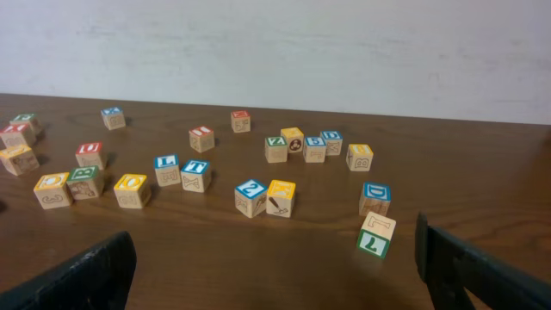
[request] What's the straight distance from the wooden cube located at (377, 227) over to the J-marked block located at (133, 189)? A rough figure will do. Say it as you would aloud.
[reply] twenty-eight centimetres
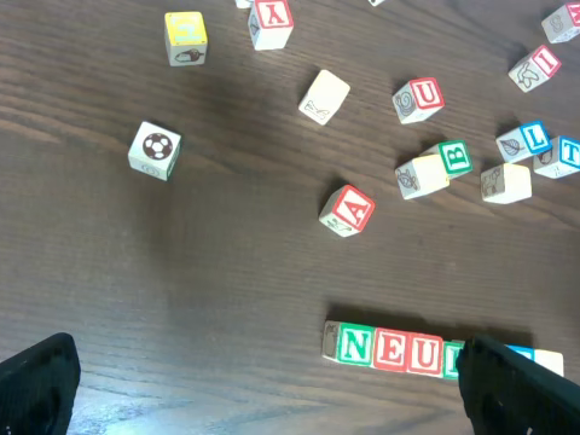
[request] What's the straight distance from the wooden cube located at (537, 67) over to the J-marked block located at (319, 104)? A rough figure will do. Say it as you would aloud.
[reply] twenty-five centimetres
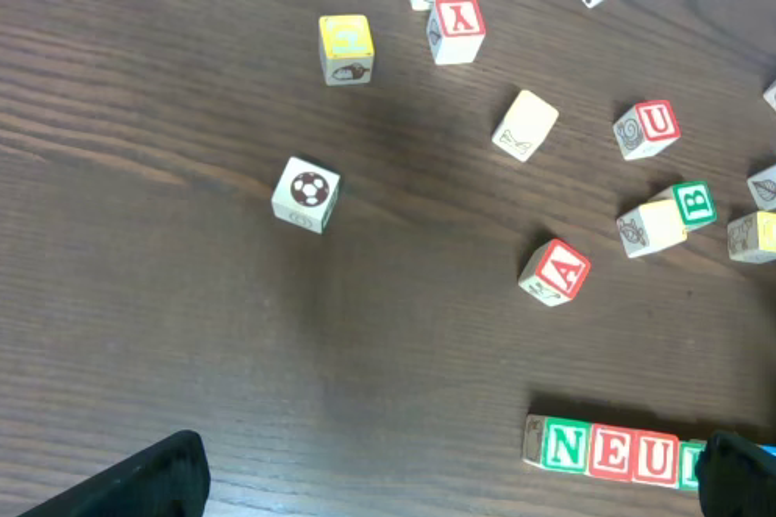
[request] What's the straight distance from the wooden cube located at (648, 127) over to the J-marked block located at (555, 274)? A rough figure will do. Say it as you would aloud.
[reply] thirteen centimetres
